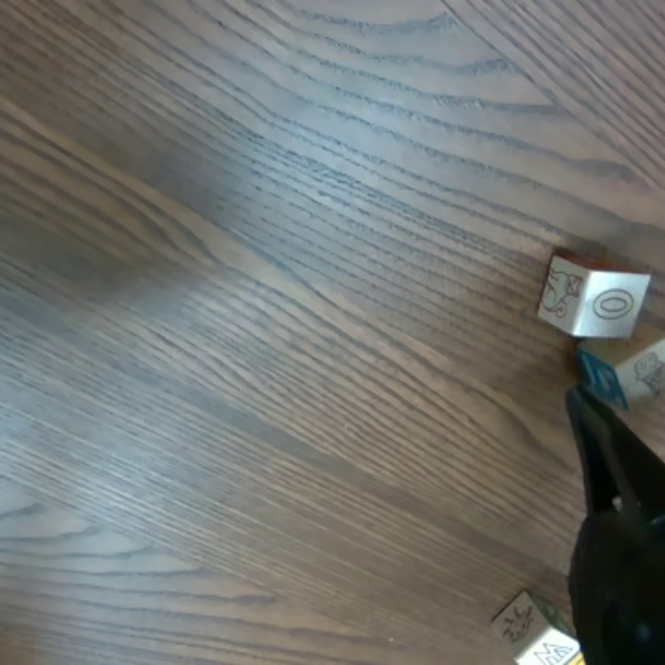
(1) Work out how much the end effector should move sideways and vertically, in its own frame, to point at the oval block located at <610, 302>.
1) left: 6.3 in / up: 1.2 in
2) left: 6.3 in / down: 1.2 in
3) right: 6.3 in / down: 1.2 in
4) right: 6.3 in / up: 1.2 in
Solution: 3
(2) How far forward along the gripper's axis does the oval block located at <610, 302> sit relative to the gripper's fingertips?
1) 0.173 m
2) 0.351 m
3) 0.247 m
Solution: 1
